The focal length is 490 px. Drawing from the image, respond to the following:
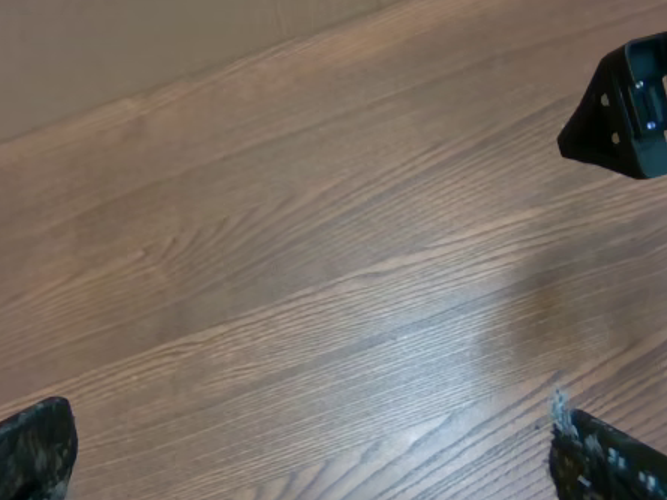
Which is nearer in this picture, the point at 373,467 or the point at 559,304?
the point at 373,467

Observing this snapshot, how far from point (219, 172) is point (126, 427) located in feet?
0.990

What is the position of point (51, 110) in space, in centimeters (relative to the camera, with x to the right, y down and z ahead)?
(-38.1, -19.0, 64.8)

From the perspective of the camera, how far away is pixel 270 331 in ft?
1.607

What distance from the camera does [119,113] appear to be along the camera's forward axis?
2.159ft

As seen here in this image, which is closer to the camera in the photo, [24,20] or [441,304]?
[441,304]

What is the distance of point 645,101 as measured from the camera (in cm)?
24.0

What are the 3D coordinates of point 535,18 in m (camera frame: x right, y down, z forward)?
(0.270, -0.309, 0.657)

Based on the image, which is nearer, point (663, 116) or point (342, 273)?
point (663, 116)

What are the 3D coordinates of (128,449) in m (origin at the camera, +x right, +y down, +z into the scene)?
(-0.193, 0.188, 0.449)

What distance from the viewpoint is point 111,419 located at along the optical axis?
463 mm

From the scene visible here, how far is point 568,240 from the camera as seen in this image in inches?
19.80

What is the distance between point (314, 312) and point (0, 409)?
33.3 centimetres

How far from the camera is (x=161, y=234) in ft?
1.829

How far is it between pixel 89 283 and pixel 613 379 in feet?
1.768

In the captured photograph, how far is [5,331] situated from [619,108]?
23.42 inches

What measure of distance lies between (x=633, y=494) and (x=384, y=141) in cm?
54.1

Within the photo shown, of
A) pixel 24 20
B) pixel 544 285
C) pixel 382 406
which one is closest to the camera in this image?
pixel 382 406

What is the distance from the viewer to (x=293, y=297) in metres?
0.504

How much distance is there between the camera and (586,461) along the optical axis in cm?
8.4

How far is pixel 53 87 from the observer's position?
62.5cm

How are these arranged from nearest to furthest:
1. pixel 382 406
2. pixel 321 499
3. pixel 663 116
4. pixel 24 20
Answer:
pixel 663 116, pixel 321 499, pixel 382 406, pixel 24 20

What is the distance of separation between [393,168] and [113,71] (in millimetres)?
393
